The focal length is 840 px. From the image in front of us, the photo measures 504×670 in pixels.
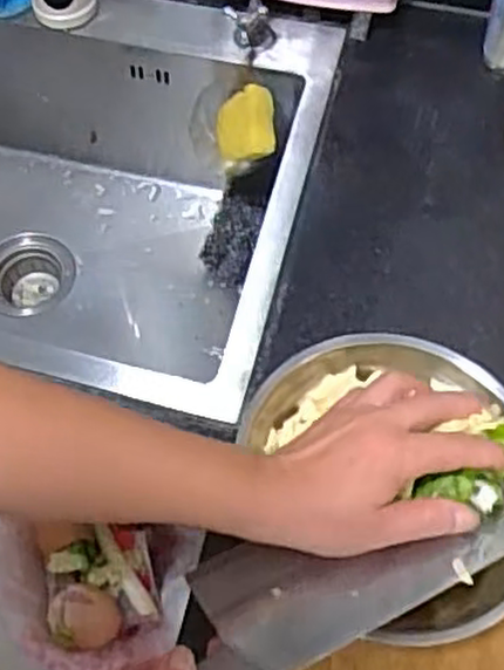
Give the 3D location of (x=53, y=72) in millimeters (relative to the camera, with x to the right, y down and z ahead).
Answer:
(-212, -280, 854)

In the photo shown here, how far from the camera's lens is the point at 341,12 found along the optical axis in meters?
0.785

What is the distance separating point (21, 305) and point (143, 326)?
5.79 inches

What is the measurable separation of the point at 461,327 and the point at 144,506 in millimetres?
331

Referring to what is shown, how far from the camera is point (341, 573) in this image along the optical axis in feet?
1.533

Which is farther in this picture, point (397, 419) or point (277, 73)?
point (277, 73)

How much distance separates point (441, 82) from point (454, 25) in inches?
2.25

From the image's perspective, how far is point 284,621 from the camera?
0.448m

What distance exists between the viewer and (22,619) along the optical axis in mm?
619

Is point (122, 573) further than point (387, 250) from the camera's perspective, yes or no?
No

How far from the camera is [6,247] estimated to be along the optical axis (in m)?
0.934

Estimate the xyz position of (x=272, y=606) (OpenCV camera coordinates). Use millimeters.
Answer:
(9, 139, 456)

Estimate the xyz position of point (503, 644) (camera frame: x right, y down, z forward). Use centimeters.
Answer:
(15.0, 18.4, 53.9)

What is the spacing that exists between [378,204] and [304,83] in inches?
5.65

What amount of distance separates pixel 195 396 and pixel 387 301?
17.2 centimetres

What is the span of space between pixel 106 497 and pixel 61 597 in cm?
22.4

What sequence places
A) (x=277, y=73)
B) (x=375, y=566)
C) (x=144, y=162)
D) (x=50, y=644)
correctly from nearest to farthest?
(x=375, y=566), (x=50, y=644), (x=277, y=73), (x=144, y=162)

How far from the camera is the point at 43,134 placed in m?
0.941

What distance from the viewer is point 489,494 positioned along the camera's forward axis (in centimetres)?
48.6

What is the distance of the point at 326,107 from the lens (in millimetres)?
766

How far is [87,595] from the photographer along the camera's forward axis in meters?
0.631

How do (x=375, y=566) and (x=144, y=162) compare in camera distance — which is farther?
(x=144, y=162)

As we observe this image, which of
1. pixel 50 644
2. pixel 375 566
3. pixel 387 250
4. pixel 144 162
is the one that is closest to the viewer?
pixel 375 566
